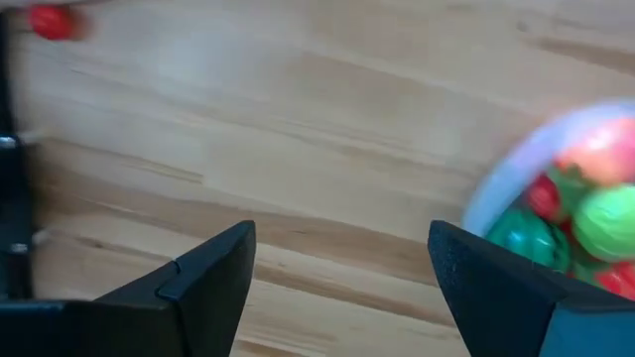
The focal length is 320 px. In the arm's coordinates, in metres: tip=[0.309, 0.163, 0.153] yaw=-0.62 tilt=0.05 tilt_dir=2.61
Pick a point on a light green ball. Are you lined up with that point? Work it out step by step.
Light green ball: pixel (605, 214)
Where the gripper would land: (343, 135)
Gap right in the image ≈ 0.168 m
Gap up in the image ≈ -0.035 m
Image right, in the arm's axes = (cos(yaw), sin(yaw)) = (cos(-0.62), sin(-0.62)) = (0.814, -0.581)
Image up, in the arm's axes = (-sin(yaw), cos(yaw)) = (0.581, 0.814)
Move = gap right × image right + gap up × image up = 0.168 × (0.814, -0.581) + (-0.035) × (0.581, 0.814) = (0.116, -0.126) m
New position = tip + move = (0.309, 0.163) + (0.116, -0.126) = (0.425, 0.037) m
Length of the move = √(0.116² + (-0.126)²) = 0.171 m
Lined up (within 0.02 m)? 0.171 ≥ 0.02, so no
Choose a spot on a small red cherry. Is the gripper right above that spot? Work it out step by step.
Small red cherry: pixel (52, 21)
Where the gripper would land: (343, 135)
Gap right in the image ≈ -0.220 m
Gap up in the image ≈ 0.086 m
Image right, in the arm's axes = (cos(yaw), sin(yaw)) = (cos(-0.62), sin(-0.62)) = (0.814, -0.581)
Image up, in the arm's axes = (-sin(yaw), cos(yaw)) = (0.581, 0.814)
Move = gap right × image right + gap up × image up = -0.220 × (0.814, -0.581) + 0.086 × (0.581, 0.814) = (-0.129, 0.198) m
New position = tip + move = (0.309, 0.163) + (-0.129, 0.198) = (0.180, 0.361) m
Length of the move = √((-0.129)² + 0.198²) = 0.236 m
Lined up (within 0.02 m)? 0.236 ≥ 0.02, so no
